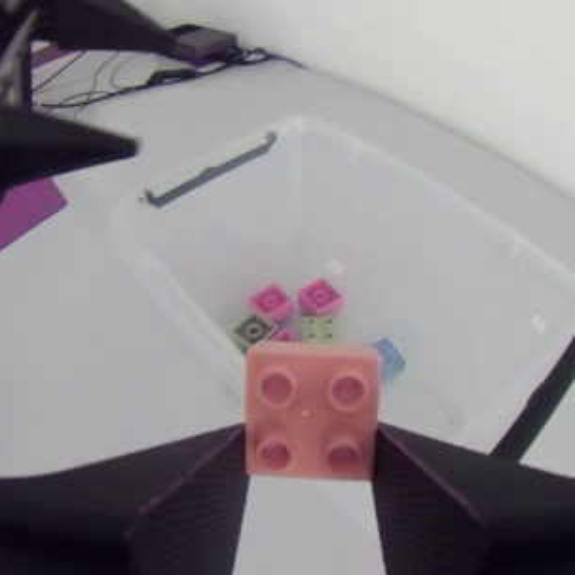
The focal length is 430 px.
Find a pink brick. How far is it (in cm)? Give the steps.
Position in the image: (314, 380)
Edges: (246, 407), (377, 414)
Apparent span = √((377 - 246)² + (414 - 407)²) = 131 px
Actual span ≈ 2.9 cm
Distance = focal length · actual span / apparent span = 430 · 2.9 / 131 = 9.5 cm
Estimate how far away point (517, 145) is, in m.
0.590
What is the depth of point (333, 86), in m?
0.756
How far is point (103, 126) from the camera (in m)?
0.695
